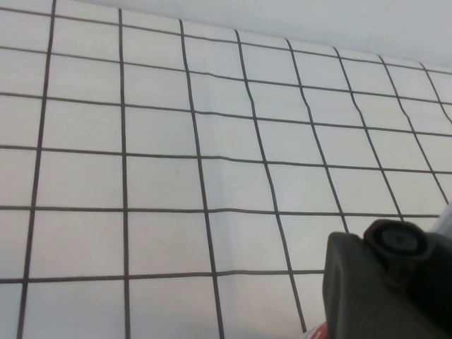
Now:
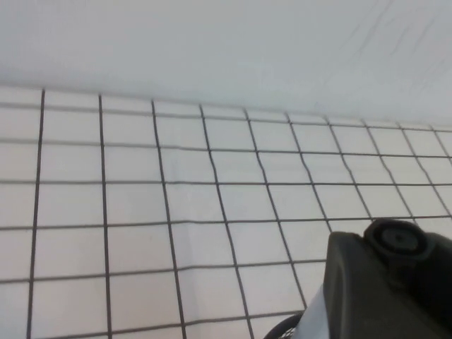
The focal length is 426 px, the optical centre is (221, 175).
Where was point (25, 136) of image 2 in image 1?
[32, 46]
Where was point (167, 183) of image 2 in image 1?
[196, 112]
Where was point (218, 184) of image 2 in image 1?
[256, 119]
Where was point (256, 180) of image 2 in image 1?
[300, 118]
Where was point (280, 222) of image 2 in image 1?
[327, 167]
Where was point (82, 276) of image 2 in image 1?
[94, 209]
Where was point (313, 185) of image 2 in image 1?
[366, 129]
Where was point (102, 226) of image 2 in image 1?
[120, 154]
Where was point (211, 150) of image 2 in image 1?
[248, 81]
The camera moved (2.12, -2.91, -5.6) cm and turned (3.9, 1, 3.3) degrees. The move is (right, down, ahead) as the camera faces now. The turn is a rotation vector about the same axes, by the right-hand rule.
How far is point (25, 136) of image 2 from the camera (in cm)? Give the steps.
In image 1: (32, 46)
Lens distortion: small
Without the rotation = (32, 46) rotated by (-3.9, -1, -3.3) degrees = (20, 87)
Disparity in y = 87 - 136 = -49 px
Pixels from centre = 87 - 175 = -88 px
Depth = (focal length * move down - pixels from centre * move ahead) / disparity = (426 * (-2.91) - (-88) * (-5.6)) / (-49) = (-1239.66 - 492.8) / (-49) = -1732.46 / (-49) = 35.4 cm
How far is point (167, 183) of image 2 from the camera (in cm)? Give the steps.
In image 1: (196, 112)
Lens distortion: small
Without the rotation = (196, 112) rotated by (-3.9, -1, -3.3) degrees = (186, 143)
Disparity in y = 143 - 183 = -40 px
Pixels from centre = 143 - 175 = -32 px
Depth = (focal length * move down - pixels from centre * move ahead) / disparity = (426 * (-2.91) - (-32) * (-5.6)) / (-40) = (-1239.66 - 179.2) / (-40) = -1418.86 / (-40) = 35.5 cm
